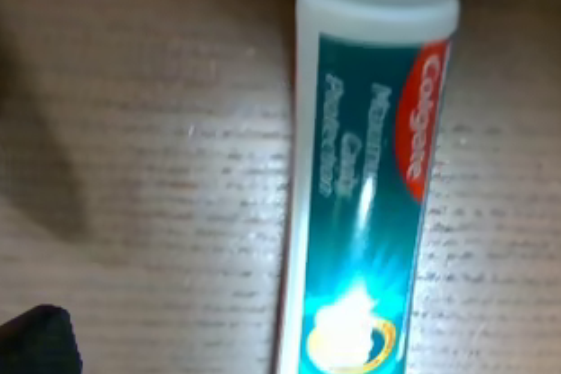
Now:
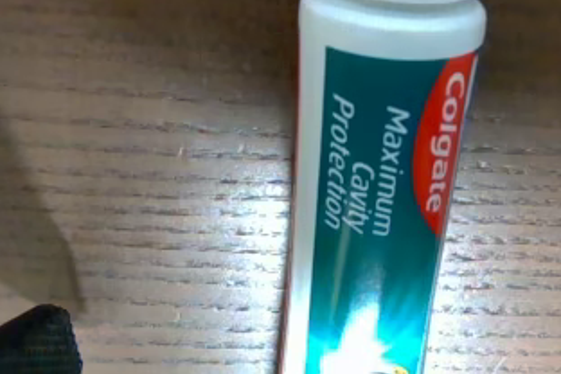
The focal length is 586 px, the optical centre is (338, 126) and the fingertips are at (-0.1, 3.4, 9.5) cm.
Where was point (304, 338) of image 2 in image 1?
[301, 300]
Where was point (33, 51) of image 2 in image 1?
[62, 39]
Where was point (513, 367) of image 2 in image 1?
[494, 330]
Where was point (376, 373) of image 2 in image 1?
[365, 326]
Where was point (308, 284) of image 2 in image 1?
[304, 250]
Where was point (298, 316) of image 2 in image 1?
[296, 279]
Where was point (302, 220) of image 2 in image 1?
[299, 189]
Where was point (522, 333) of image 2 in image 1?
[501, 300]
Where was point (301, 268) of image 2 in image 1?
[298, 235]
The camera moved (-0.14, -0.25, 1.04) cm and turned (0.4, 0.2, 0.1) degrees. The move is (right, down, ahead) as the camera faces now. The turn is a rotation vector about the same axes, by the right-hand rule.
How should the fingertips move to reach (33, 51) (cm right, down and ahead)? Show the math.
Match in image 1: (62, 39)
Lens distortion: small
Corrected for the turn = (62, 39) rotated by (-0.4, -0.2, -0.1) degrees = (60, 44)
Disparity in x = 60 − 33 = 27 px
Pixels from centre = 60 − 338 = -278 px
Depth = (focal length × move right − pixels from centre × move ahead) / disparity = (586 × (-0.14) − (-278) × 1.04) / 27 = (-82.04 − (-289.12)) / 27 = 207.08 / 27 = 7.7 cm
Right of the camera = (x − centre x) × depth / focal length = (33 − 338) × 7.7 / 586 = -4.0 cm
Down from the camera = (y − centre y) × depth / focal length = (51 − 126) × 7.7 / 586 = -1.0 cm
From the fingertips = (right, down, depth) − fingertips = (-4.0, -1.0, 7.7) − (-0.1, 3.4, 9.5) = (-3.9, -4.4, -1.8) cm
Between the fingers? no
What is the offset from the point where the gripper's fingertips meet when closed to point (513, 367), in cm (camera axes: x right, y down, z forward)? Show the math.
Match in image 1: (494, 330)
Lens distortion: small
Corrected for the turn = (494, 330) rotated by (-0.4, -0.2, -0.1) degrees = (493, 334)
Disparity in y = 334 − 367 = -33 px
Pixels from centre = 334 − 126 = 208 px
Depth = (focal length × move down − pixels from centre × move ahead) / disparity = (586 × (-0.25) − 208 × 1.04) / (-33) = (-146.5 − 216.32) / (-33) = -362.82 / (-33) = 11.0 cm
Right of the camera = (x − centre x) × depth / focal length = (513 − 338) × 11.0 / 586 = 3.3 cm
Down from the camera = (y − centre y) × depth / focal length = (367 − 126) × 11.0 / 586 = 4.5 cm
From the fingertips = (right, down, depth) − fingertips = (3.3, 4.5, 11.0) − (-0.1, 3.4, 9.5) = (3.4, 1.1, 1.5) cm
Between the fingers? maybe
